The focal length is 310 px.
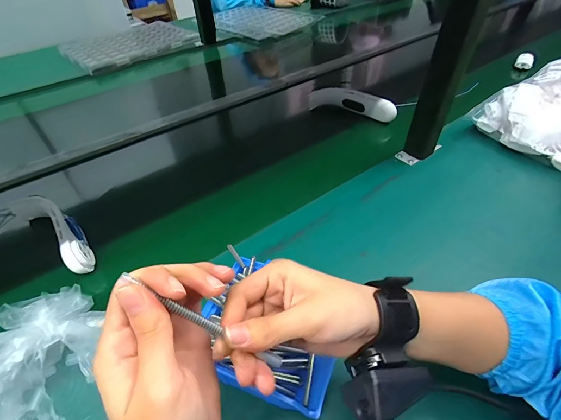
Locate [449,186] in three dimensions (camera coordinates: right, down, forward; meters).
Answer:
(0.302, -0.041, 0.546)

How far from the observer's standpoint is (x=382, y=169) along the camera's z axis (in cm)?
59.1

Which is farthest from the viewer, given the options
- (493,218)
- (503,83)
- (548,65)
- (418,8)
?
(418,8)

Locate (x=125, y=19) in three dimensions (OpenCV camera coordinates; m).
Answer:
(-0.679, -0.833, 1.338)

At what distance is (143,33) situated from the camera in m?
1.173

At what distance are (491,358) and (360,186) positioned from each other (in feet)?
1.127

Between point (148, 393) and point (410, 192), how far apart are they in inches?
20.57

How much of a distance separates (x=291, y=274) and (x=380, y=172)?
43.1 centimetres

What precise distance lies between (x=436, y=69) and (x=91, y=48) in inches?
44.55

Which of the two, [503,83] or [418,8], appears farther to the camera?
[418,8]

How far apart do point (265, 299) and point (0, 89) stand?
148.7cm

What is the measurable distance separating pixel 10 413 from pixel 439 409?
1.212ft

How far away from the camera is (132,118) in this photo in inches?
64.96

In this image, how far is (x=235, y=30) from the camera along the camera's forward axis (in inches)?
47.21

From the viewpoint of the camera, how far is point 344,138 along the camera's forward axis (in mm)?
819

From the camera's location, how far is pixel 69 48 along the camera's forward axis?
1.071 metres

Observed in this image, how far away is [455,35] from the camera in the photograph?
43.8 cm

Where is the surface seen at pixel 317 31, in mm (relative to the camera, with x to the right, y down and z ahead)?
(184, -899, 1534)

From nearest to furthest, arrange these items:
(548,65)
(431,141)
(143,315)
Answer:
(143,315) < (431,141) < (548,65)

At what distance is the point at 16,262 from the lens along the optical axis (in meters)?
0.962

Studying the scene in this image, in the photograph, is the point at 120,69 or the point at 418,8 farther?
the point at 418,8

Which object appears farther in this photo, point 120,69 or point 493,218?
point 120,69

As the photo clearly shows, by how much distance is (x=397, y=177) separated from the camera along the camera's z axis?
57.7cm
